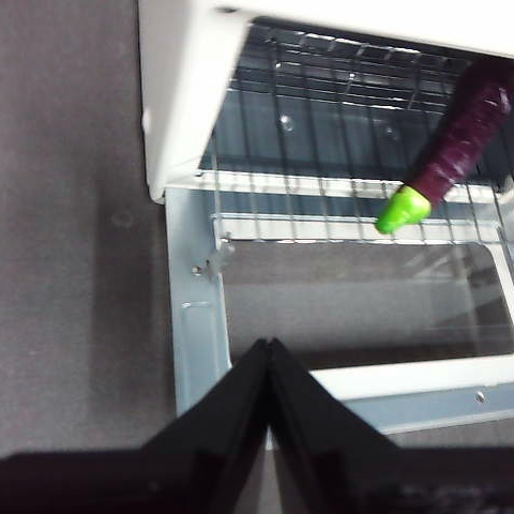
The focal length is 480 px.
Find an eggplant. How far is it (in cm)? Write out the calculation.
Position in the image: (486, 88)
Edge pixels: (433, 138), (475, 162)
Apparent size = √((475 - 433)² + (162 - 138)²) = 48 px
Physical size ≈ 3.2 cm
Depth = focal length · physical size / apparent size = 480 · 3.2 / 48 = 32.0 cm
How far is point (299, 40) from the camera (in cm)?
40.0
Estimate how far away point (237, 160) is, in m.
0.350
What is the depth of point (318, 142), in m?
0.382
